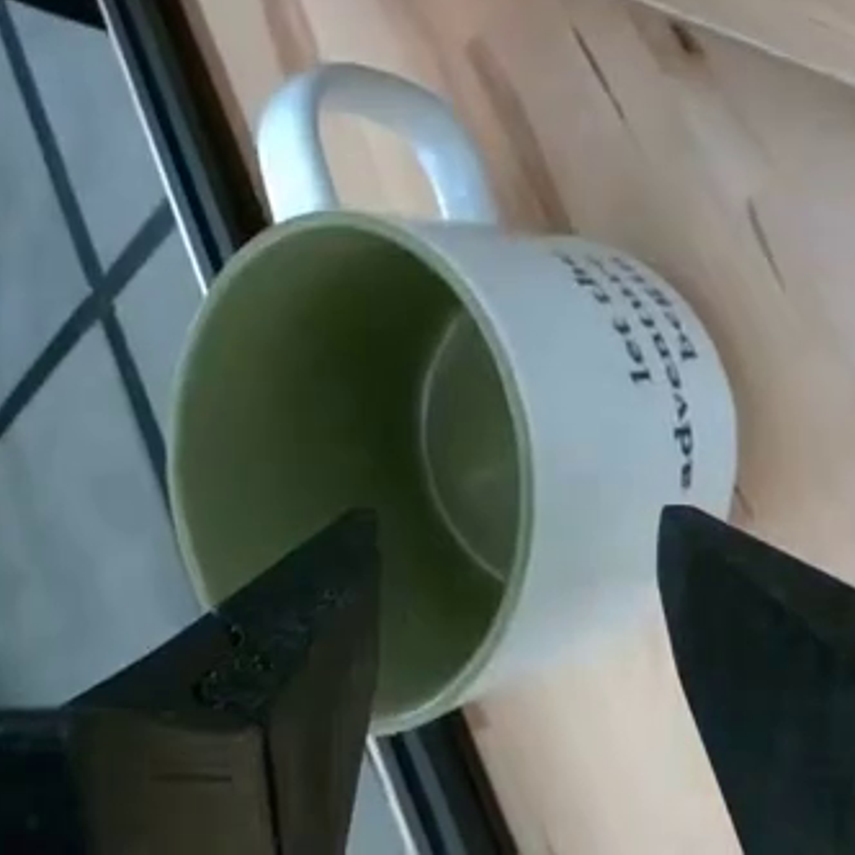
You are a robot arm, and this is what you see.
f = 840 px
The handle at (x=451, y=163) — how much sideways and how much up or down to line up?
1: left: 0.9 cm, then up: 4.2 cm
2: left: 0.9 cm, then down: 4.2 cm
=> 1
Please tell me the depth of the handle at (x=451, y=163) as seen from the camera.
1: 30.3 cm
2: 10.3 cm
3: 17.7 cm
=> 3
